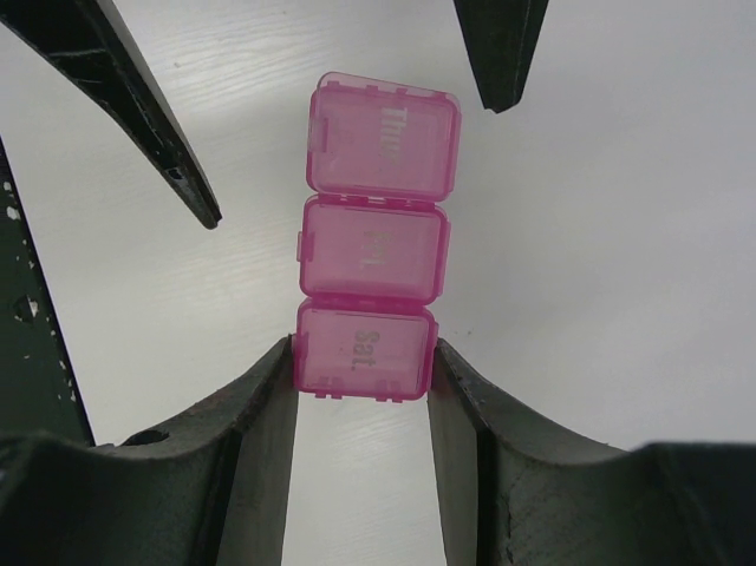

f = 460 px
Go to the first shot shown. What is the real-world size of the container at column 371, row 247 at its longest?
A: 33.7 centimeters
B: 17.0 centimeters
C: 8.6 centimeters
C
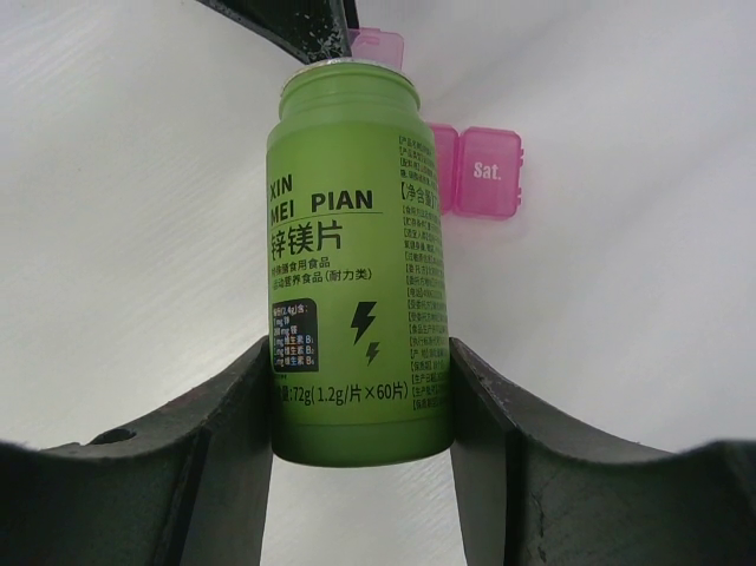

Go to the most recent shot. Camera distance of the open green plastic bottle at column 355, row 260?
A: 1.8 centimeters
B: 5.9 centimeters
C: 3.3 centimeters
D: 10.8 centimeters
D
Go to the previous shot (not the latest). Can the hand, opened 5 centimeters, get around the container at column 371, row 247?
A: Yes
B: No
A
